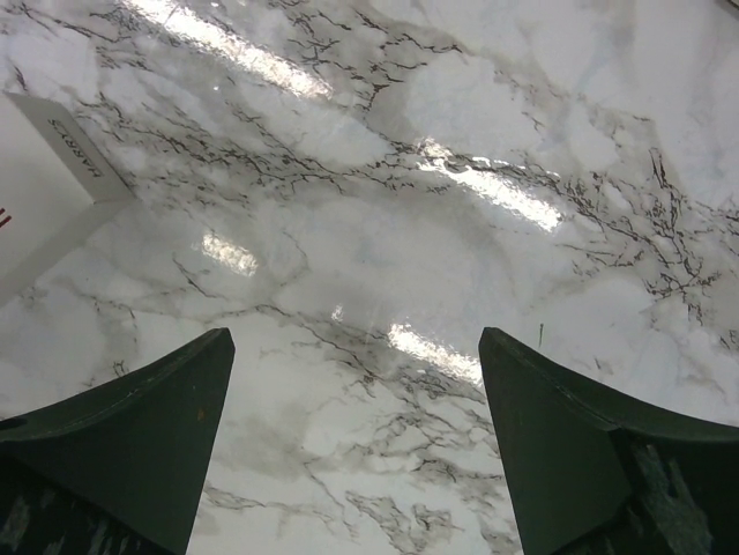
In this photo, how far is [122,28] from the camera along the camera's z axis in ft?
0.678

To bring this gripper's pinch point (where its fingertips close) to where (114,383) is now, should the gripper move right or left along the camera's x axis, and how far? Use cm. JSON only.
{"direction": "left", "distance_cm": 5.0}

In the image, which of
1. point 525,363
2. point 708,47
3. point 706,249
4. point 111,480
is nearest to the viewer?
point 111,480

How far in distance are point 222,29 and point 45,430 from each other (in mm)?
195

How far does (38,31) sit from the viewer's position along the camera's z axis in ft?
0.680

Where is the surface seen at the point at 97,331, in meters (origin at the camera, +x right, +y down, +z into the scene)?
(-0.150, 0.028, 0.245)

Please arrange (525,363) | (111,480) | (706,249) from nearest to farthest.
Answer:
(111,480) → (525,363) → (706,249)

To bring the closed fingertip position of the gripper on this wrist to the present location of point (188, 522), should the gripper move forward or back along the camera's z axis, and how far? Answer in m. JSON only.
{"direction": "back", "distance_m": 0.035}

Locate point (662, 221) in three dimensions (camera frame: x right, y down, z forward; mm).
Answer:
(147, -30, 228)

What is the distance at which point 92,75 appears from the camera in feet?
0.695

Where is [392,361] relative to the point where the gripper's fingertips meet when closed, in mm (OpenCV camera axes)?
(17, 25, 99)

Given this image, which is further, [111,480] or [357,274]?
[357,274]

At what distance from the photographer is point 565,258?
0.764 ft

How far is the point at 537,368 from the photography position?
105 millimetres

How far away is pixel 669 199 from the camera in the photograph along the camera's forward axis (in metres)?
0.225

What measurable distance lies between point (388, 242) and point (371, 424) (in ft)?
0.347

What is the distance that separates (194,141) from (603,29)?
19.8 cm

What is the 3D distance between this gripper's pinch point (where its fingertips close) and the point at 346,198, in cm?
9.8

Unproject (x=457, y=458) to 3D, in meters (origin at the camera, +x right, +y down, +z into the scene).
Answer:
(0.050, 0.104, 0.264)

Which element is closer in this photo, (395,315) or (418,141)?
(418,141)

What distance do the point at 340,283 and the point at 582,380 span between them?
154 mm

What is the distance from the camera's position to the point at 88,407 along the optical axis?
0.085 m

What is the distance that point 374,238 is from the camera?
0.231 meters

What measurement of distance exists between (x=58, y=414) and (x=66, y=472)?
0.016 metres

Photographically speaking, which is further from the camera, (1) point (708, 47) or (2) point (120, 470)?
(1) point (708, 47)

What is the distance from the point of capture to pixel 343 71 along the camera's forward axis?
0.211m

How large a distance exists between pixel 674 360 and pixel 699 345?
1.5 centimetres
